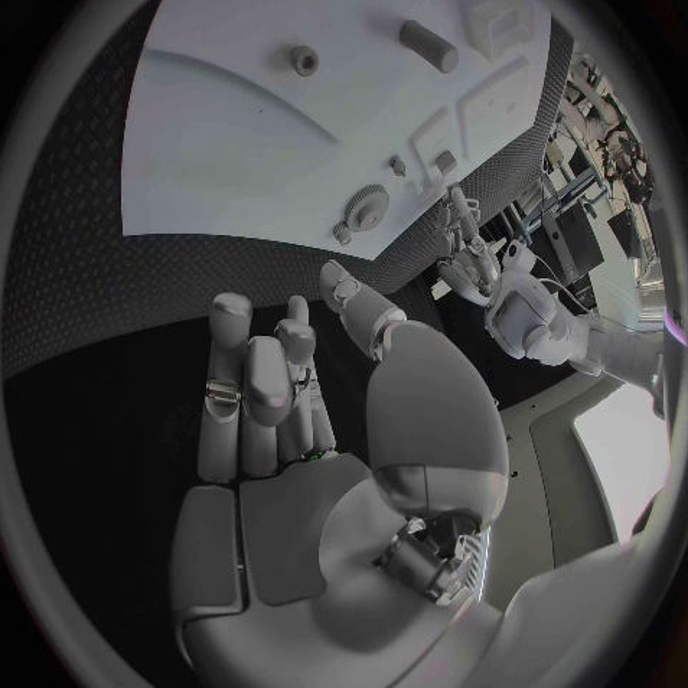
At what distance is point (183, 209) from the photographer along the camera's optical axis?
0.10 meters

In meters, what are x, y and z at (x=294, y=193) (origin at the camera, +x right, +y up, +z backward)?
(-0.045, 0.112, -0.156)

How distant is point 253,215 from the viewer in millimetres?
151

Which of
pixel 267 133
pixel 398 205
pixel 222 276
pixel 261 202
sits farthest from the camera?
pixel 398 205

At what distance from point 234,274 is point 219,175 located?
11.7cm

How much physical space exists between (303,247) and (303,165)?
4.33 inches

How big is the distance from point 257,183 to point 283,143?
3.4cm

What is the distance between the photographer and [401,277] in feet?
2.08

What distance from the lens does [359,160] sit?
0.16 metres

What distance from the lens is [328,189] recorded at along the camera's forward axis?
0.564ft

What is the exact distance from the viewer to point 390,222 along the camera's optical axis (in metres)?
0.29

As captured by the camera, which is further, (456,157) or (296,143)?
(456,157)

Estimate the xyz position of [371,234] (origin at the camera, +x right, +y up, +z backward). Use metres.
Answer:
(0.045, 0.143, -0.297)

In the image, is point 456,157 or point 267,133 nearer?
point 267,133

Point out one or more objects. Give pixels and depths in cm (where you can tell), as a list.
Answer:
- board [271,129]
- gear [368,209]: 20.5 cm
- cylinder [429,46]

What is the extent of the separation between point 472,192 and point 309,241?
0.36 meters

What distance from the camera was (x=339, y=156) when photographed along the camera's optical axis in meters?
0.14

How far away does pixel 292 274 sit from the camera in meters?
0.28
